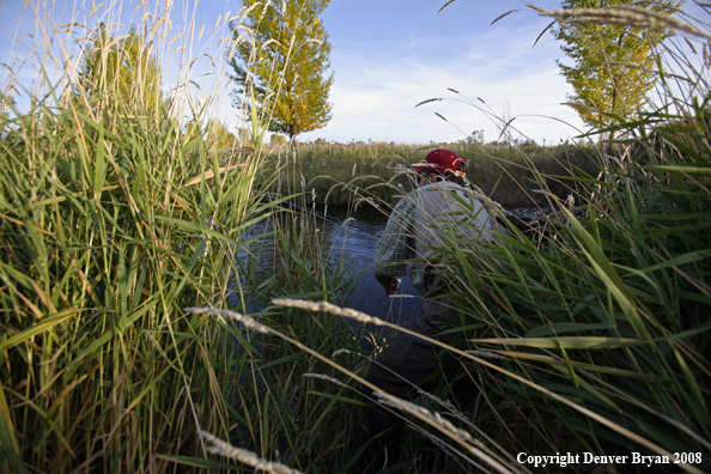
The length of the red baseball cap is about 0.3m.
